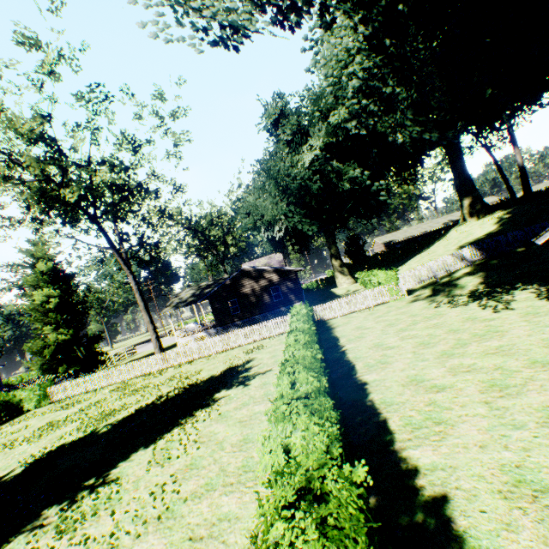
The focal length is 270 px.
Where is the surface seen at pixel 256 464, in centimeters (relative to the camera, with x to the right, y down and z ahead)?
(-44, 454, 656)

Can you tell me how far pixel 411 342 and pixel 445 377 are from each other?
11.4 feet

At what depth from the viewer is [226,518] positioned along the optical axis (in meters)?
5.24

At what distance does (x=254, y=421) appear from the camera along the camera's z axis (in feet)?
28.6

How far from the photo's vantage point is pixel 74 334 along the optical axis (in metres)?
29.5

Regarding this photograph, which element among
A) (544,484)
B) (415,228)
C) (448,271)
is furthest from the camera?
(415,228)

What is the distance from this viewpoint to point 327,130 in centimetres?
2645

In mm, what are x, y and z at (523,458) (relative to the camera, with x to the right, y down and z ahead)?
(4110, 3035, 4527)

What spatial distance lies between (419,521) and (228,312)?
2772 centimetres

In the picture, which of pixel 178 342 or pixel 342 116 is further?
pixel 178 342

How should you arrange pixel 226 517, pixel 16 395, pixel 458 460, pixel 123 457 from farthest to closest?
pixel 16 395
pixel 123 457
pixel 226 517
pixel 458 460

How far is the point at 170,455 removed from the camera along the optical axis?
829 cm

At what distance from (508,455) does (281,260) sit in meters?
67.0

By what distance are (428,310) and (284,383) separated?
39.3 feet

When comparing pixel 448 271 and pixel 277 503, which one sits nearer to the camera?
pixel 277 503

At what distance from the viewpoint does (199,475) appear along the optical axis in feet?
22.4

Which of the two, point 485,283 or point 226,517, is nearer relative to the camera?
point 226,517

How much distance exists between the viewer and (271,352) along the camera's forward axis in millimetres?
16562

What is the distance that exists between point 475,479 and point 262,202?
3364 centimetres

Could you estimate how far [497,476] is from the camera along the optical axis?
14.3 feet

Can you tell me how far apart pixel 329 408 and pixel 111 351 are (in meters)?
76.8

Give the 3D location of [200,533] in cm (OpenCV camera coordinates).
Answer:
(-138, 480, 509)

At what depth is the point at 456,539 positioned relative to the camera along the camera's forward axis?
3678mm
